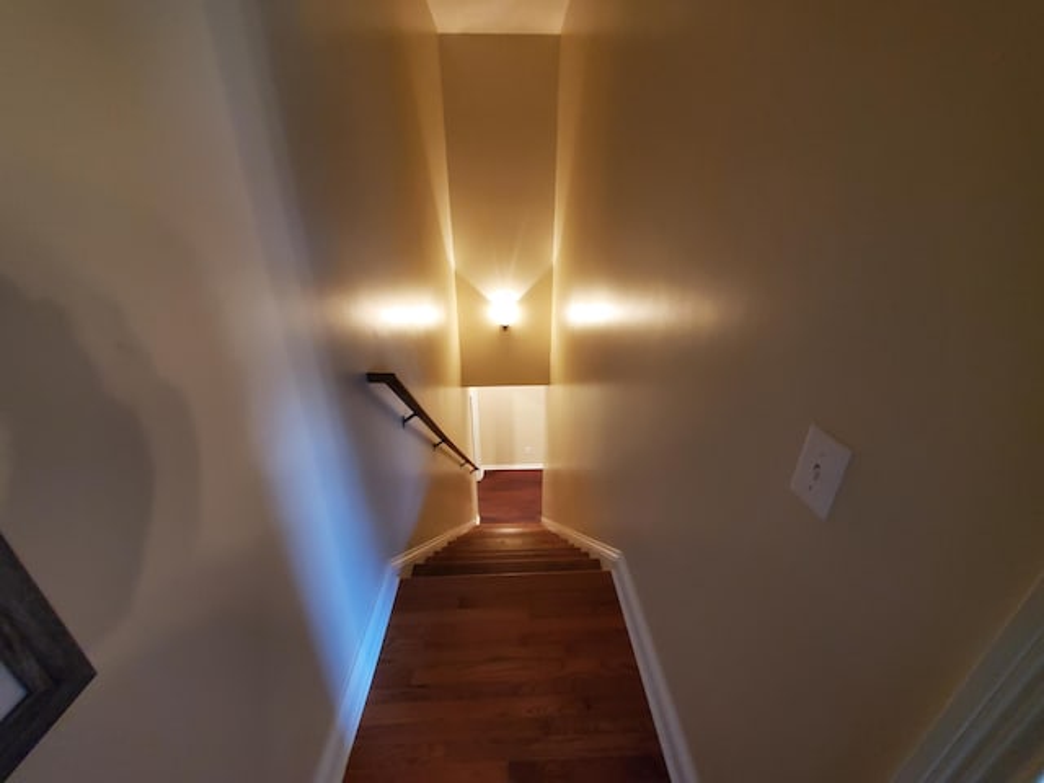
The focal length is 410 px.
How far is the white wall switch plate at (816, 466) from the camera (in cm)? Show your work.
Opposite edges: (832, 437), (806, 506)
Physical size ≈ 10.4 cm
Size in the image = sqrt((832 - 806)^2 + (506 - 437)^2) = 74 px
Distance = focal length * physical size / size in the image = 410 * 10.4 / 74 = 57.6 cm
